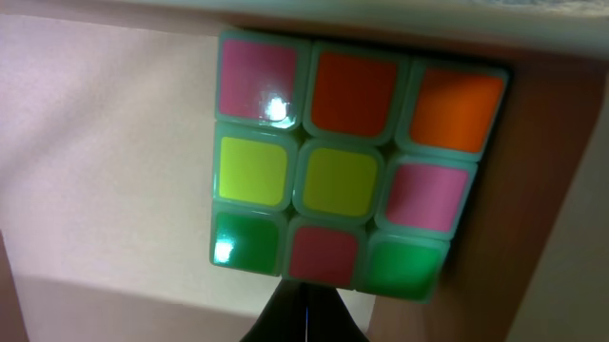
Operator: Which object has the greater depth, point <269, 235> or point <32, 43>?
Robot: Point <32, 43>.
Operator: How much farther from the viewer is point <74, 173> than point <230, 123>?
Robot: 7.4 centimetres.
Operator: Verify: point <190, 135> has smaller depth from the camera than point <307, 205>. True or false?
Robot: False.
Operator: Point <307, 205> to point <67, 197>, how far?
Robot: 13.5 centimetres.
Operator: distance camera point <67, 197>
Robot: 14.3 centimetres.
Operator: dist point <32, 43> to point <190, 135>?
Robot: 7.1 centimetres.
